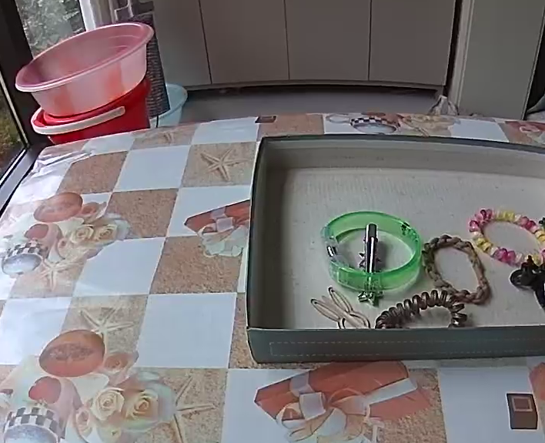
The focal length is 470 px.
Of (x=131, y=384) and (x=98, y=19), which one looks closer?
(x=131, y=384)

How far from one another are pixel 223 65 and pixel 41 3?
705 millimetres

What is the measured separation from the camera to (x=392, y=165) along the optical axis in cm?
42.9

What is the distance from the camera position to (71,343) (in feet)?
1.025

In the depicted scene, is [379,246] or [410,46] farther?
[410,46]

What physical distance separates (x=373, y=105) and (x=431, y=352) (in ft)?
5.054

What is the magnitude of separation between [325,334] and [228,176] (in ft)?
0.715

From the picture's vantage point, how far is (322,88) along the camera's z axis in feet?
5.942

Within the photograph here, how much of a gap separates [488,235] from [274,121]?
251 millimetres

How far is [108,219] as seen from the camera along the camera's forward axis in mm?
412

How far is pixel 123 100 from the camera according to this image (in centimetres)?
117.9

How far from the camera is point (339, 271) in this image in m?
0.314

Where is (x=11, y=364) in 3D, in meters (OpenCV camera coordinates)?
(-0.195, 0.094, 0.302)

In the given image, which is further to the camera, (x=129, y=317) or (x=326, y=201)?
(x=326, y=201)

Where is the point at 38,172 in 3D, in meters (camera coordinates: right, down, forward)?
(-0.260, -0.067, 0.489)

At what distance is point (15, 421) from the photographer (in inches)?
10.44

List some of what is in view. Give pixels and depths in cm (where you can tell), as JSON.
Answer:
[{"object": "brown braided band", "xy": [456, 268]}, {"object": "black bow clip", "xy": [533, 278], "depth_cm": 30.9}, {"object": "shallow grey-green tray", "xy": [443, 343], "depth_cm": 26.6}, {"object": "brown coil tie", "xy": [422, 303]}, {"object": "checked cloth", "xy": [274, 428], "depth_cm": 25.4}, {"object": "green bangle", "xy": [372, 256]}]

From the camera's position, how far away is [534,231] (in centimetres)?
35.5
